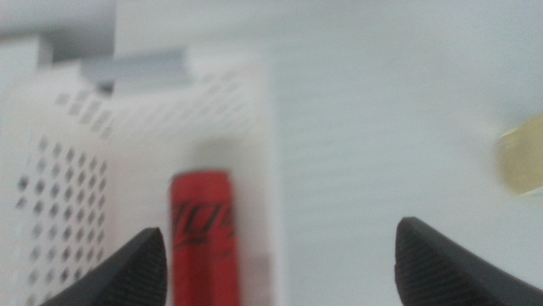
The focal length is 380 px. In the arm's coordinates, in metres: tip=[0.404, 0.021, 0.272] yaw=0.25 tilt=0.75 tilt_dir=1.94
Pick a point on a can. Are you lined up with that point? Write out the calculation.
Can: pixel (206, 281)
Where the gripper would land if it went straight down: (313, 279)
Error right in the image ≈ -0.078 m
Error up in the image ≈ -0.001 m
Image right, in the arm's axes = (cos(yaw), sin(yaw)) = (cos(0.25), sin(0.25)) = (0.969, 0.247)
Image up, in the arm's axes = (-sin(yaw), cos(yaw)) = (-0.247, 0.969)
Move = error right × image right + error up × image up = -0.078 × (0.969, 0.247) + (-0.001) × (-0.247, 0.969) = (-0.075, -0.020) m
New position = tip + move = (0.404, 0.021) + (-0.075, -0.020) = (0.329, 0.001) m
Distance to move = √((-0.075)² + (-0.020)²) = 0.078 m
Lined up (within 0.02 m)? 0.078 ≥ 0.02, so no
